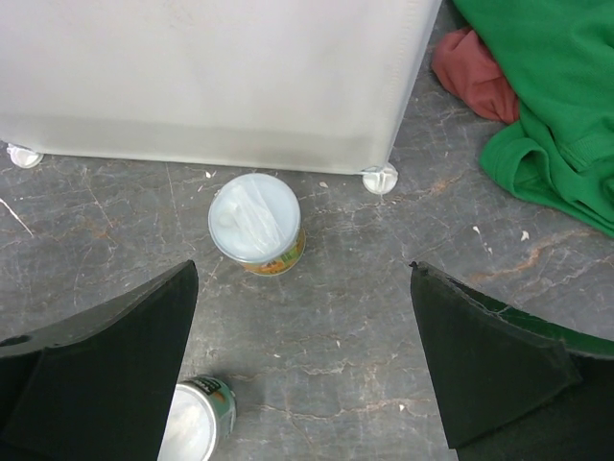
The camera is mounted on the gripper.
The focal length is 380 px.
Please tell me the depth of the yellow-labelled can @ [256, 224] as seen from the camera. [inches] Around 11.8 in.
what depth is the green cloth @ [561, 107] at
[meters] Around 0.338 m.
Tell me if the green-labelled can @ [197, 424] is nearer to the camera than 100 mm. No.
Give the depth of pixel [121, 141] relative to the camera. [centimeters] Around 37.0 cm.
